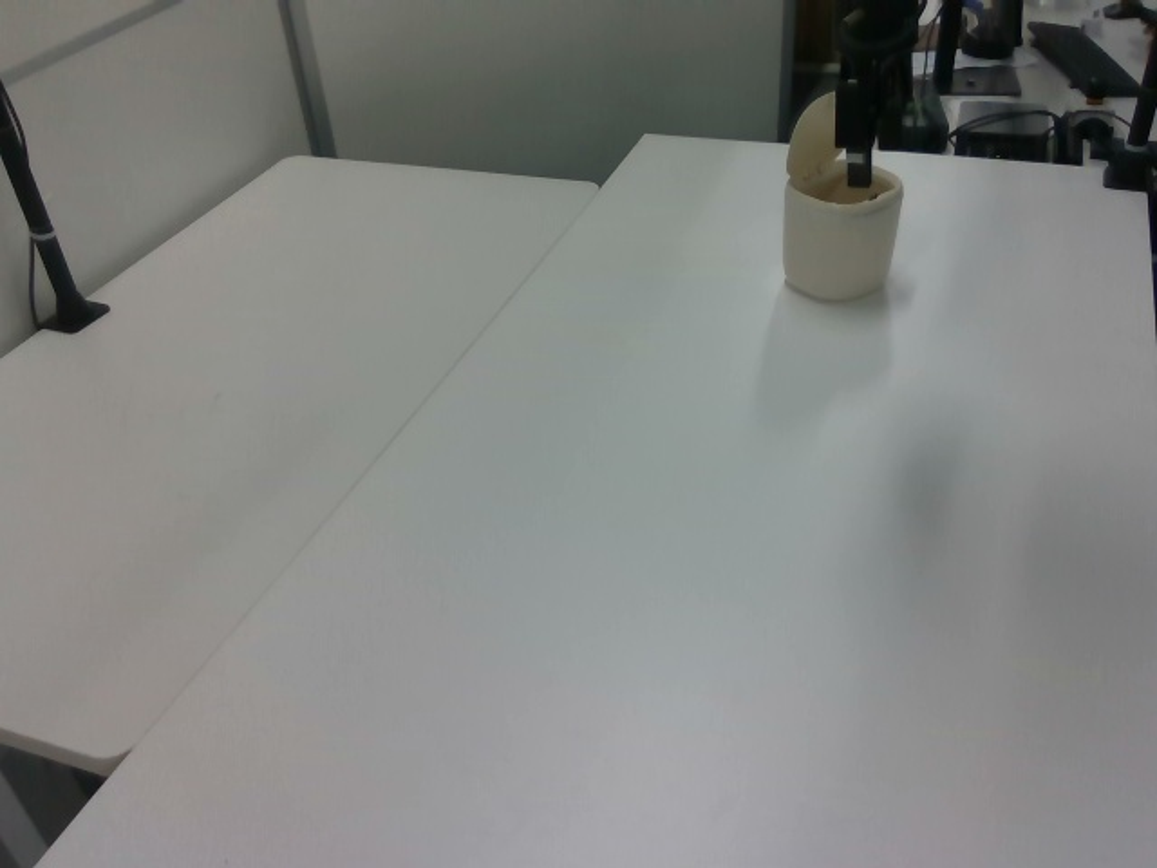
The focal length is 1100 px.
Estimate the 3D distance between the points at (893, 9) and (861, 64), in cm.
5.1
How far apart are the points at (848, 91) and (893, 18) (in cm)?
7.0
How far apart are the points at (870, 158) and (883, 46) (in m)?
0.10
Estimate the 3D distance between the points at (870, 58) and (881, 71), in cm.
2.6
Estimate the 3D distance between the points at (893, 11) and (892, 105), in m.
0.13
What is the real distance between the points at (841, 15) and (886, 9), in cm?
4.0
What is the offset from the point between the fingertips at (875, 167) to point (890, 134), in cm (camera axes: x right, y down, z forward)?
2.0, -3.7, 2.0
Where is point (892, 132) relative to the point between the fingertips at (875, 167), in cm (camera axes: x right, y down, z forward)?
2.1, -3.8, 1.8
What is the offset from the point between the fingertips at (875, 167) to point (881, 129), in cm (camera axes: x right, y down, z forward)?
1.1, -4.3, 2.2
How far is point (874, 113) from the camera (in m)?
1.00
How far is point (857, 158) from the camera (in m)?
1.02
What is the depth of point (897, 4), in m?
0.95
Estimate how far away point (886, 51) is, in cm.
96.8
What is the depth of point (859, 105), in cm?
96.7
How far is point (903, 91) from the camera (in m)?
1.04
